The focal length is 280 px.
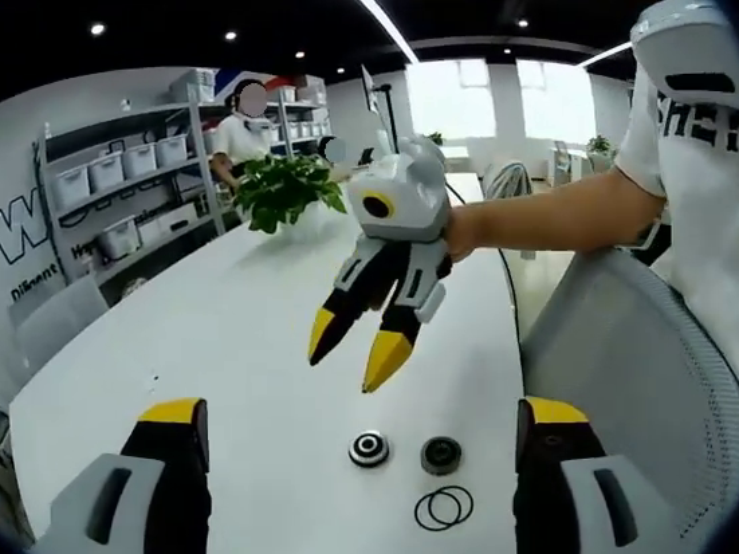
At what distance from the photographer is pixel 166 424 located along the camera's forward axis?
0.07m

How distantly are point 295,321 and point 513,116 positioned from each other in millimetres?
5786

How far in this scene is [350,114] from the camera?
5.19m

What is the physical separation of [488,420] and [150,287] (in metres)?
1.07

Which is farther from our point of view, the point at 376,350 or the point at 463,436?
the point at 463,436

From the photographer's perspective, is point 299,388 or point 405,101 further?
point 405,101

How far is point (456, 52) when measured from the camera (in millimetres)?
4002

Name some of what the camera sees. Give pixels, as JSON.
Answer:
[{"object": "rings", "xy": [444, 509]}]

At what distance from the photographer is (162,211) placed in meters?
2.20

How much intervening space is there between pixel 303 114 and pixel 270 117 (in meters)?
0.92

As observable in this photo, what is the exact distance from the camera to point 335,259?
751 mm

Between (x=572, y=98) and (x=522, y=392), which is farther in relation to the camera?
(x=572, y=98)

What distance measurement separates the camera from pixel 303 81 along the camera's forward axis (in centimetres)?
375.8

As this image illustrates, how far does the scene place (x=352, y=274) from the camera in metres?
0.26

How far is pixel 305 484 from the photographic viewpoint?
23.5 centimetres

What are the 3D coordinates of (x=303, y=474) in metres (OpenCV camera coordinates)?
(-0.072, 0.213, 0.248)

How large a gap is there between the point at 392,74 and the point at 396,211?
609.6cm

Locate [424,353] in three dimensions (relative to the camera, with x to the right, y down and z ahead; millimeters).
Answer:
(80, 111, 397)
